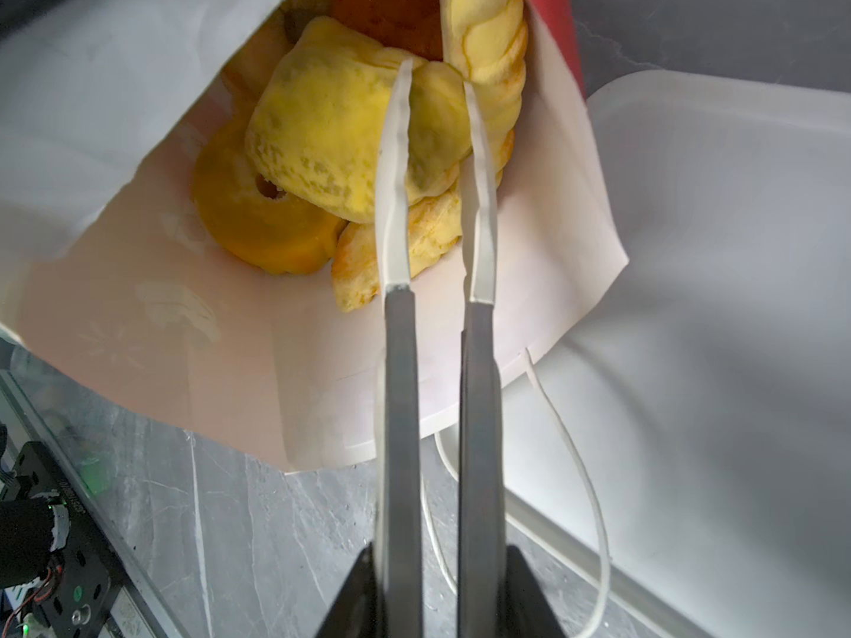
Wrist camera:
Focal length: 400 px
Operator: A bar sliding in from the right side of the image would reach which one last, the twisted stick near <494, 46> or the square yellow pastry near <322, 132>?
Robot: The square yellow pastry.
Operator: If the arm slides the twisted stick near <494, 46> to the right in the image, does that move it away from or toward the square yellow pastry near <322, 132>?
Robot: Away from.
